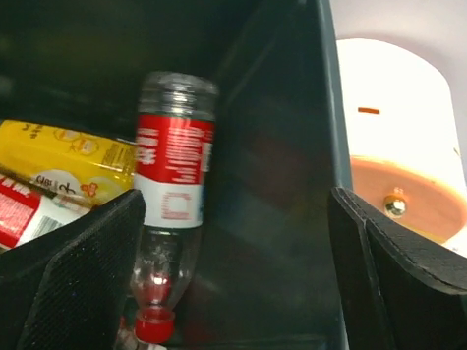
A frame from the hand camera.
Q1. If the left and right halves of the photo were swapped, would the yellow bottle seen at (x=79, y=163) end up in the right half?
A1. yes

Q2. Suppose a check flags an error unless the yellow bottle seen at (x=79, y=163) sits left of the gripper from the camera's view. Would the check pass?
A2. yes

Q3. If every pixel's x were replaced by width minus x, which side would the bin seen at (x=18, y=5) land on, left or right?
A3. right

